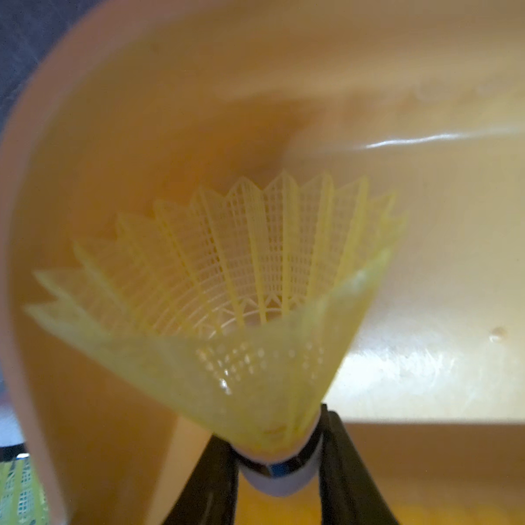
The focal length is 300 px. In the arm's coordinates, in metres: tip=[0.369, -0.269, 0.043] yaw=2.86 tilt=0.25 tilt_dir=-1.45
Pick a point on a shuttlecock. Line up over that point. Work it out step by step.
Shuttlecock: at (7, 500)
Where the gripper would land: (279, 427)
Offset right in the picture ≈ -0.108 m
Offset up in the picture ≈ -0.042 m
Picture right, in the arm's axes = (cos(yaw), sin(yaw)) = (cos(2.86), sin(2.86)) = (-0.961, 0.278)
Picture up, in the arm's axes = (-sin(yaw), cos(yaw)) = (-0.278, -0.961)
Move = offset right × picture right + offset up × picture up = -0.108 × (-0.961, 0.278) + (-0.042) × (-0.278, -0.961) = (0.115, 0.010) m
Goal = tip + move = (0.369, -0.269) + (0.115, 0.010) = (0.484, -0.259) m
Distance to move = √(0.115² + 0.010²) = 0.115 m
Lined up before the move (within 0.02 m)? 0.115 ≥ 0.02, so no
